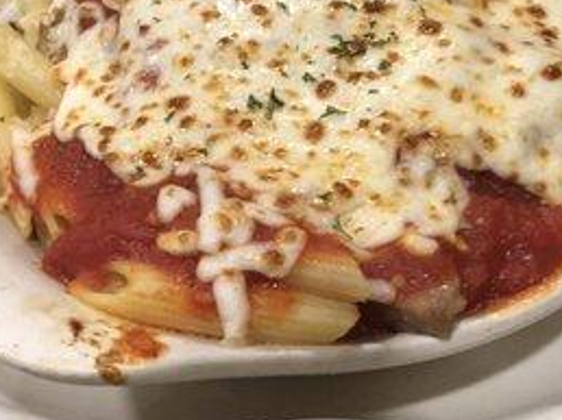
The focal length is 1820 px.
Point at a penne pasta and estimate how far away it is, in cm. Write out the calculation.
Location: (203, 320)
Edge pixels: (68, 288), (351, 325)
Size in pixels = √((351 − 68)² + (325 − 288)²) = 285 px
Actual size ≈ 5.9 cm
Depth = focal length × actual size / size in pixels = 1820 × 5.9 / 285 = 37.7 cm
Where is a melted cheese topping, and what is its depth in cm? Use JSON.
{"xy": [362, 75], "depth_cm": 40.1}
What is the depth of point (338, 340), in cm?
38.1
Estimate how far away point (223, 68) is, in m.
0.41
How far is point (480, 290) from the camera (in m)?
0.39
